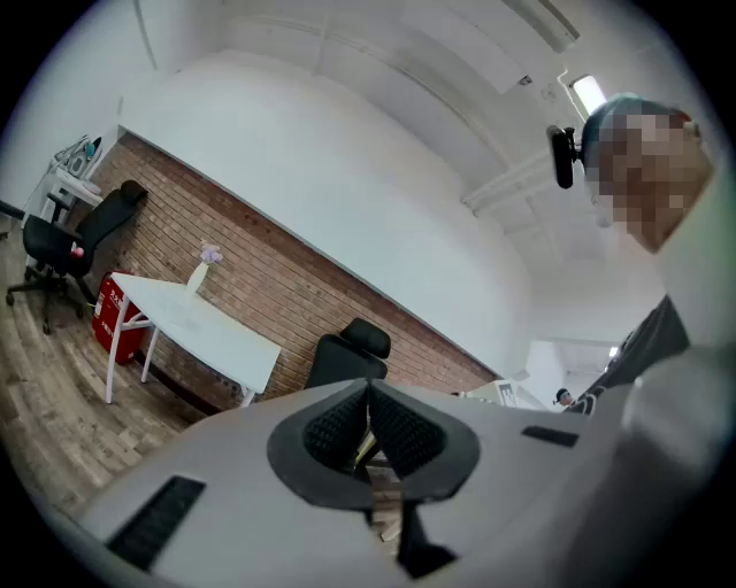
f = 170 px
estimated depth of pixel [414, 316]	138.4 cm
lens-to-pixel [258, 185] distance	95.4 cm
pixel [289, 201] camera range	103.4 cm
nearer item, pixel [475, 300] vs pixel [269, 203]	pixel [269, 203]
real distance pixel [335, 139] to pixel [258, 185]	76.4 cm
